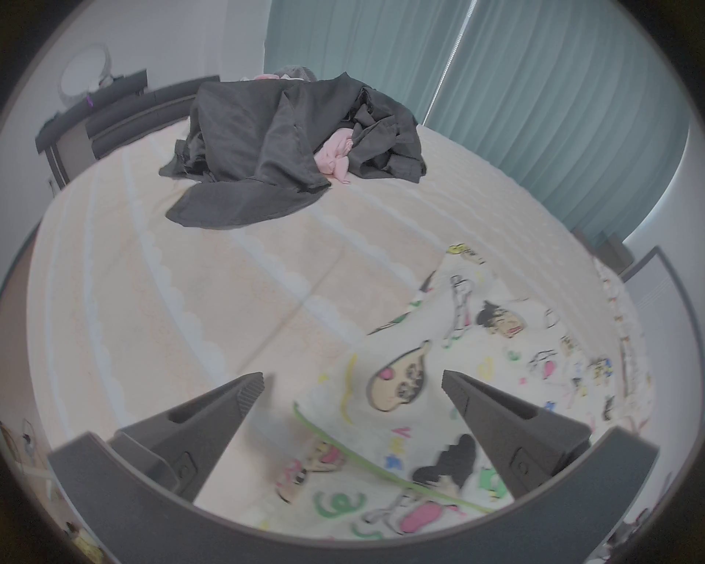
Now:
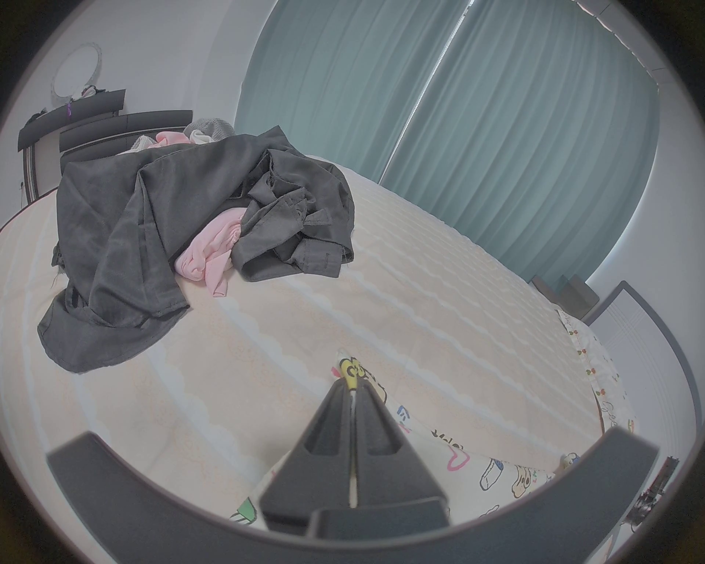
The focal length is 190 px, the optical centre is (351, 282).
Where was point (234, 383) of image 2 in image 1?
[378, 226]
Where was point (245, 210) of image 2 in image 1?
[352, 130]
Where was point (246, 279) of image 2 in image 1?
[360, 177]
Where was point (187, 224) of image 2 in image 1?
[320, 133]
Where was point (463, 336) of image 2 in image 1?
[511, 236]
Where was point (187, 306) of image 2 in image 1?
[330, 185]
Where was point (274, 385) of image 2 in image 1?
[402, 229]
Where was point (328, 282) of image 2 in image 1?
[413, 184]
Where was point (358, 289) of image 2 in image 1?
[434, 191]
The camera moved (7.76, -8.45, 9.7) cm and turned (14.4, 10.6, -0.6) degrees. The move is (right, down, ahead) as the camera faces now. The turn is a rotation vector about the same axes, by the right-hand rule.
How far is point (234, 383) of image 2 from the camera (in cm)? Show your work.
Match in image 1: (378, 226)
Lens distortion: too large to triangulate
Depth by eye ≈ 11.8 cm
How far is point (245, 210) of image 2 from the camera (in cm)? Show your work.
Match in image 1: (352, 130)
Lens distortion: too large to triangulate
Depth by eye ≈ 19.9 cm
